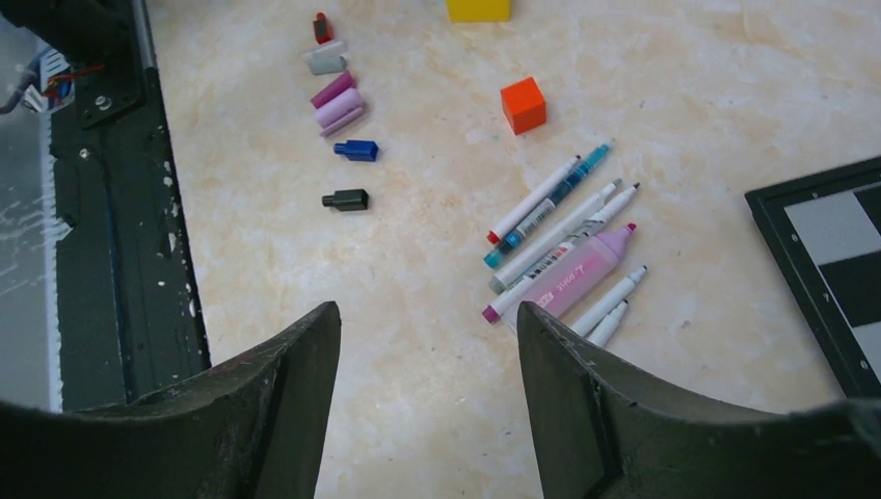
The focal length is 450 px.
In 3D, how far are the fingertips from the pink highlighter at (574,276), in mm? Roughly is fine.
Approximately 152 millimeters
